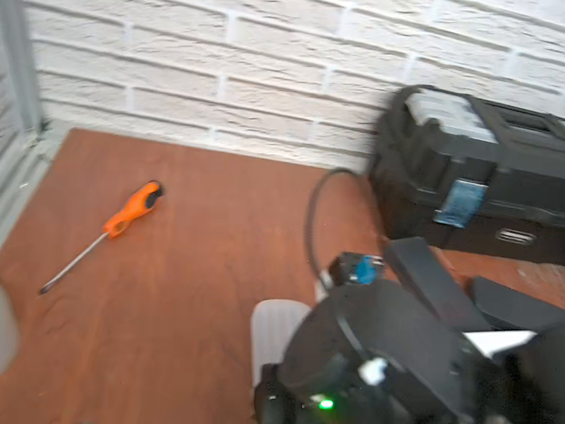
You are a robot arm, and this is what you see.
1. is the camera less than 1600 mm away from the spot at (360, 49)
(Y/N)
Y
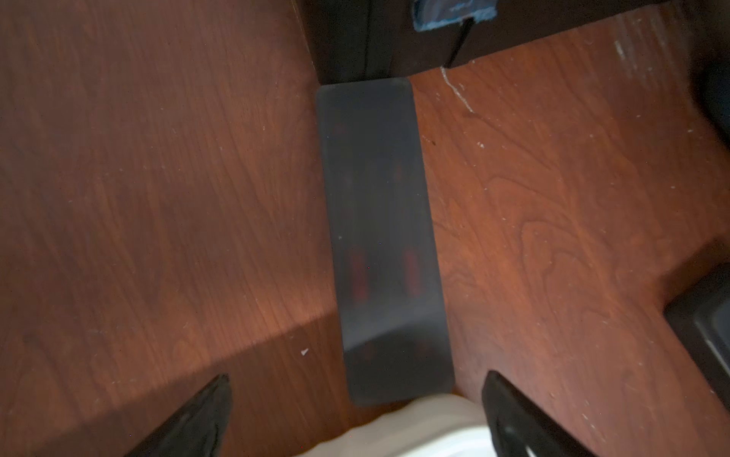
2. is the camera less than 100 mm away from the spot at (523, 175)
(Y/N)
N
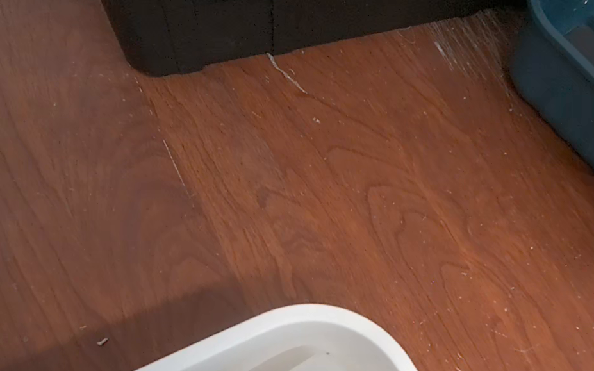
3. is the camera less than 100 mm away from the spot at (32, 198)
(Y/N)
N
